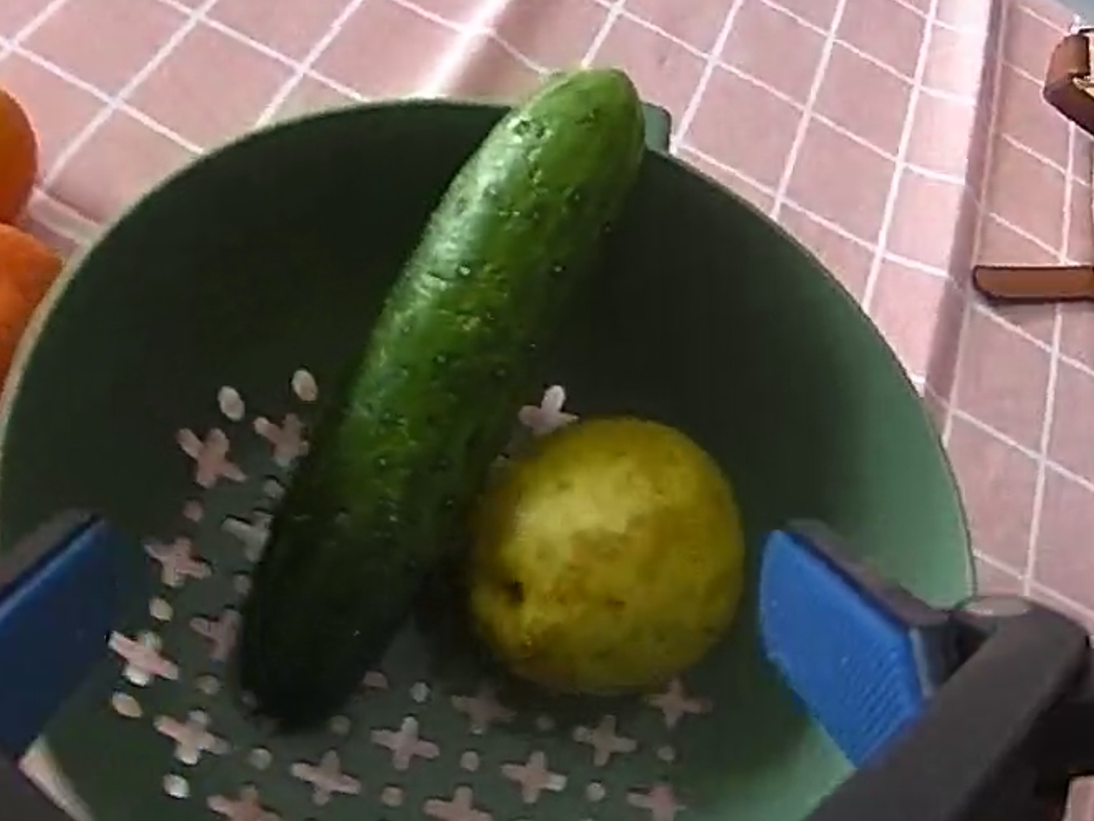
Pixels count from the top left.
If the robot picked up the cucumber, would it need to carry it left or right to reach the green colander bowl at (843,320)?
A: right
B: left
A
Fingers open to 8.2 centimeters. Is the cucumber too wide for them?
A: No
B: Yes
A
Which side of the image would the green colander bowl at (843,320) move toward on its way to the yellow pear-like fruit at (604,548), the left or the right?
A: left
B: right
A
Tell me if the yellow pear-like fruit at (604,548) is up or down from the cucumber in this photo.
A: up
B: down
B
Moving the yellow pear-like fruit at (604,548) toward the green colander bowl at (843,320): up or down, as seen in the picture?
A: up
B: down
A
